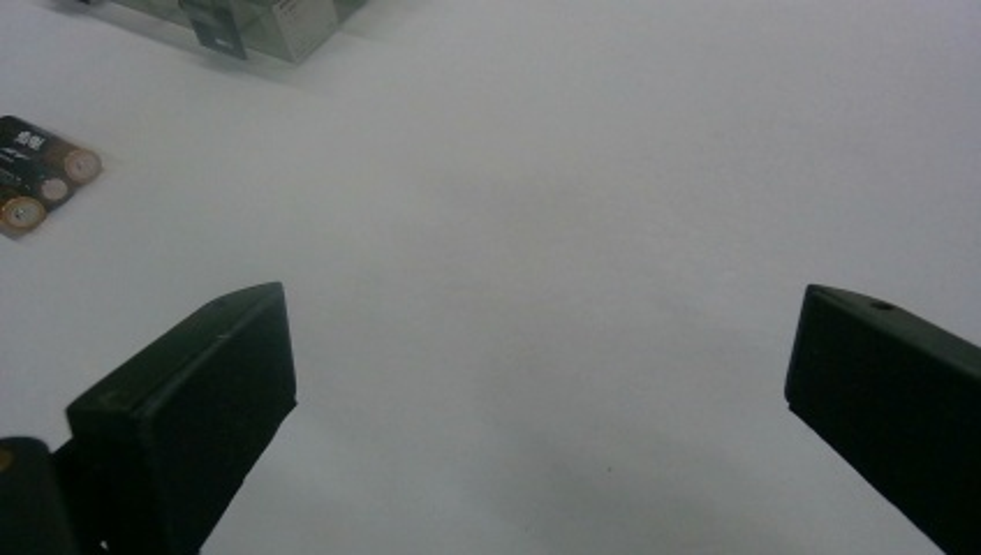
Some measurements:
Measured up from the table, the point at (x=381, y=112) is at 0.0 cm.
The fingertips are 5.5 cm off the table.
